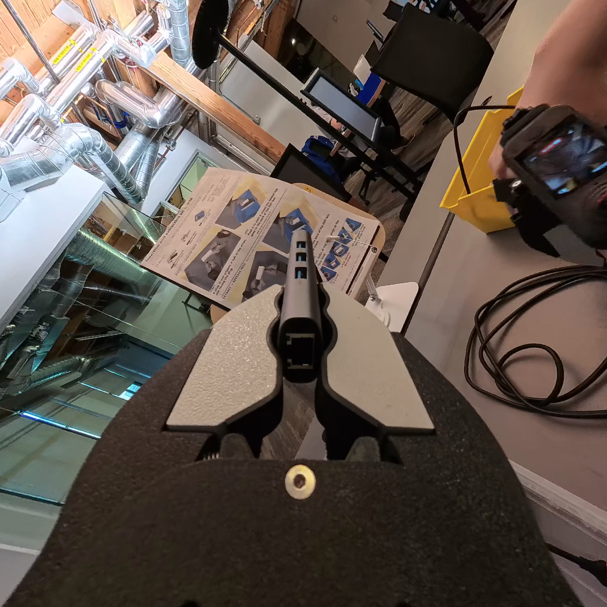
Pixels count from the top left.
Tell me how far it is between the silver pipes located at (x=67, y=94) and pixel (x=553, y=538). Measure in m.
3.35
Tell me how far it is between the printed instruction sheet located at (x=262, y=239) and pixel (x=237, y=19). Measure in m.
5.94
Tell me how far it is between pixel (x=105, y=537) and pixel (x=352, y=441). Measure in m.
0.05
